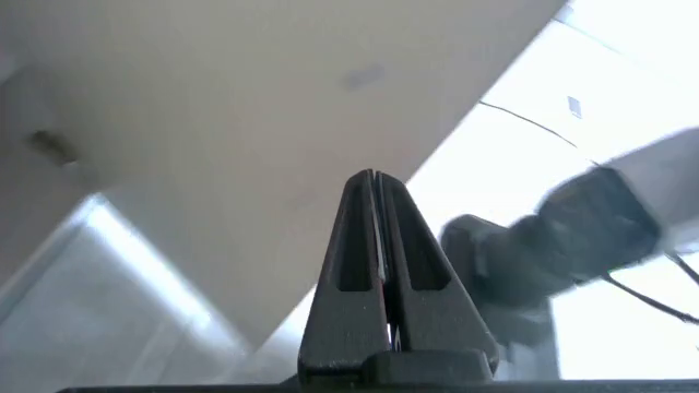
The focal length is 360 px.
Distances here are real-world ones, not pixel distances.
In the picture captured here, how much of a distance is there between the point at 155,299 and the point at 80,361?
136 mm

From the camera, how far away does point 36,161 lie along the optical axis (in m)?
0.51

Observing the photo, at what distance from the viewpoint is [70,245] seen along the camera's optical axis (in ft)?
2.03

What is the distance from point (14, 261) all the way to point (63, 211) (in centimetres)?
8.9

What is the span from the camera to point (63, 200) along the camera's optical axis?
53.5 cm

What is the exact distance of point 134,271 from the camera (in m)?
0.64

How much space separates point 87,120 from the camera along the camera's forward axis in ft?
1.38

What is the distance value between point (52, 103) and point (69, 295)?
34.2 centimetres

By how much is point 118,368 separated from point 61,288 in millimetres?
166

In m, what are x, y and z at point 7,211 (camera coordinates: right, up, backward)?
(-0.492, -0.017, -0.501)

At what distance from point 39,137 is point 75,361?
350mm

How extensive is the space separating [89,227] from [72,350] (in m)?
0.21

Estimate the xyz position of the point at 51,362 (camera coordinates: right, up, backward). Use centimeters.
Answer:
(-46.1, -25.3, -54.0)

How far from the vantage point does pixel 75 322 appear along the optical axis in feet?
1.88

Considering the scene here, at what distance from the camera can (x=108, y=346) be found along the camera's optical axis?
576mm

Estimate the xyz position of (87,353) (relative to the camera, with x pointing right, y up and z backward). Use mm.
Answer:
(-422, -248, -562)

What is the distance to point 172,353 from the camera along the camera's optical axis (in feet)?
1.98

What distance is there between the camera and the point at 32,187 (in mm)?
525
